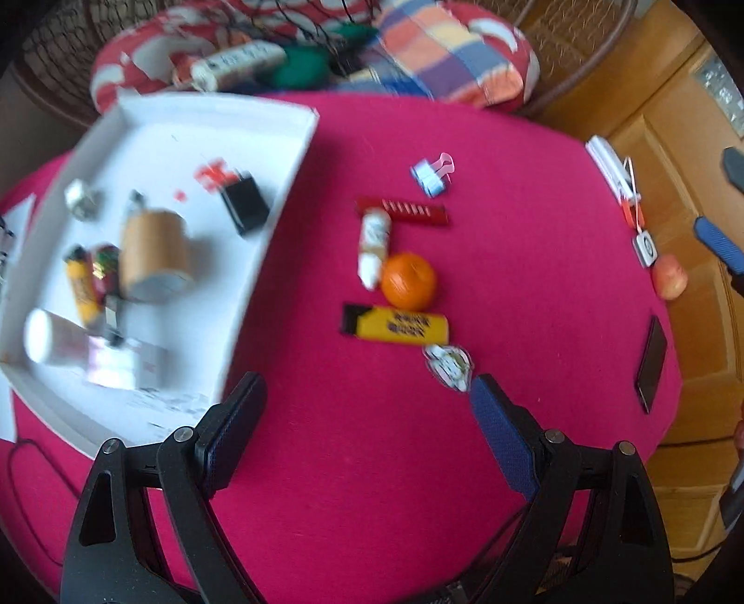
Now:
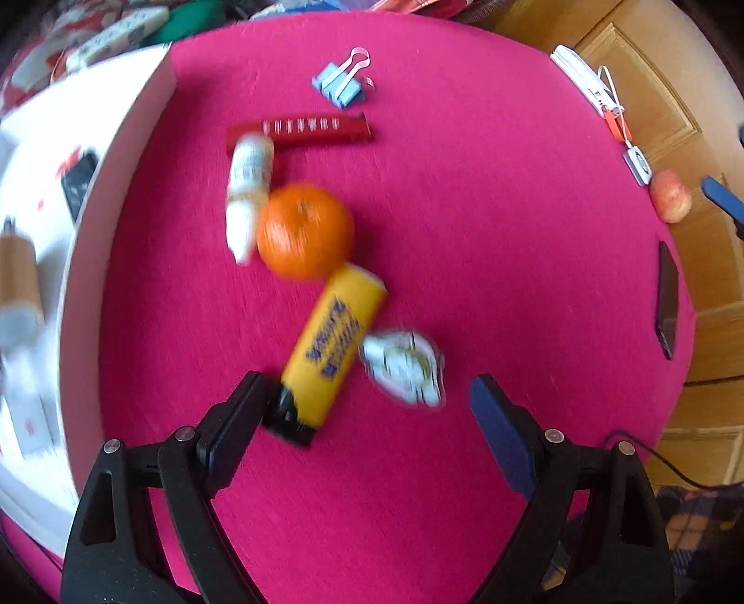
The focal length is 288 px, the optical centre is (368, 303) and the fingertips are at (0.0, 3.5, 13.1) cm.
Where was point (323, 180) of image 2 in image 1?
[418, 250]
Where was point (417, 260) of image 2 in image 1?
[468, 310]
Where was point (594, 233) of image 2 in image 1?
[591, 302]
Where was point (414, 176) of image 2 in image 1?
[471, 255]
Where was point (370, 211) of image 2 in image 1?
[443, 275]
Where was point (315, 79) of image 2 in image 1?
[413, 169]
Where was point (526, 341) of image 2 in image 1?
[526, 371]
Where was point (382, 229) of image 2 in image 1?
[450, 288]
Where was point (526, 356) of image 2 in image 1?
[525, 381]
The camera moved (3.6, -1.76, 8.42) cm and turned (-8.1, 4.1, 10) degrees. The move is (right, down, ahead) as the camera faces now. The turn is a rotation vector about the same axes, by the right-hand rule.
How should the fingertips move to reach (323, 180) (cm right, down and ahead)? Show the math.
Same point in image 1: (418, 250)
Lens distortion: too large to triangulate
Depth by eye ≈ 13.7 cm
Right of the camera ≈ -2.3 cm
Down from the camera ≈ -6.3 cm
From the fingertips = (right, down, depth) - fingertips = (-2.3, -6.3, 13.7) - (0.0, 3.5, 13.1) = (-2.3, -9.8, 0.6) cm
If I closed now, would that point be between the fingertips? no
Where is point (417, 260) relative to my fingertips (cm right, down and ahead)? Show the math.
Same point in image 1: (468, 310)
Lens distortion: too large to triangulate
Depth by eye ≈ 14.1 cm
Right of the camera = (x - centre x) · depth / focal length = (417 - 368) · 14.1 / 288 = 2.4 cm
Down from the camera = (y - centre y) · depth / focal length = (260 - 303) · 14.1 / 288 = -2.1 cm
From the fingertips = (right, down, depth) - fingertips = (2.4, -2.1, 14.1) - (0.0, 3.5, 13.1) = (2.4, -5.6, 1.0) cm
If I closed now, would that point be between the fingertips? no
